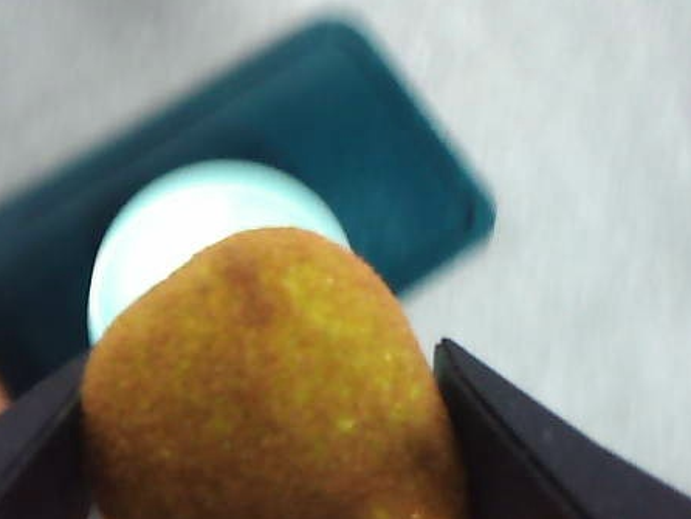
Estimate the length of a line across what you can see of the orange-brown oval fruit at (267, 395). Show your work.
Real size ≈ 5.4 cm
Opposite edges: (81, 395), (440, 395)
Size in pixels = 440 - 81 = 359 px
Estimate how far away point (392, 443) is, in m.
0.10
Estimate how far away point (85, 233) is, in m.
0.38
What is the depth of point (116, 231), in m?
0.33
